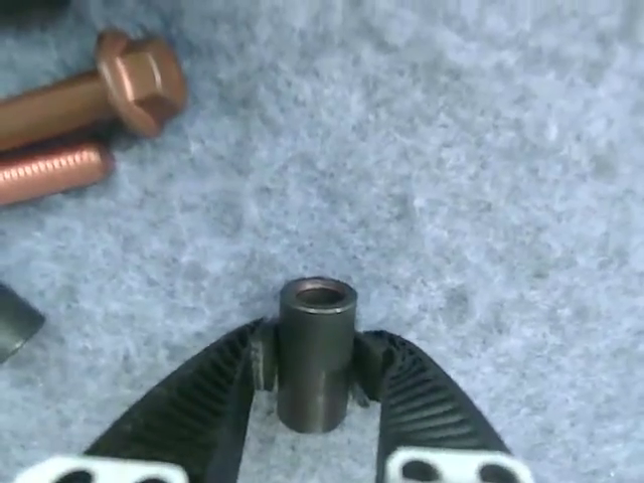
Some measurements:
### I'd like to know the distance between the dark sleeve at 317,321 and point 551,76.
I'd say 3.0 inches.

### I'd like to know the distance between point 373,297 and point 219,244.
I'd say 1.7 inches.

### I'd like to know the distance between point 262,42 and point 609,245.
I'd say 3.9 inches.

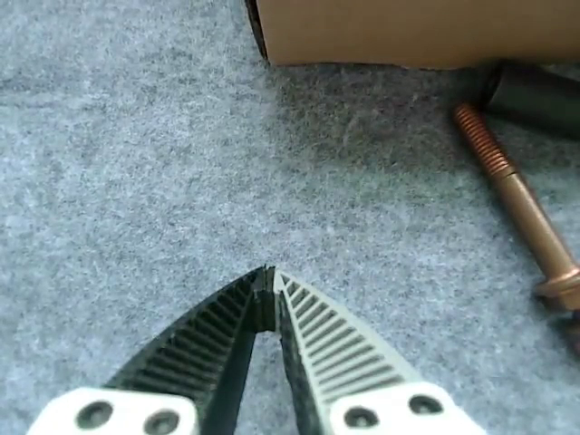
### I'd like to know the distance between the desk at 136,136 and point 74,217.
I'd say 1.4 inches.

### I'd like to know the distance between point 68,385 and point 513,391.
I'd say 5.6 inches.

### I'd like to know the distance between point 477,68 and point 205,228.
I'd say 4.3 inches.

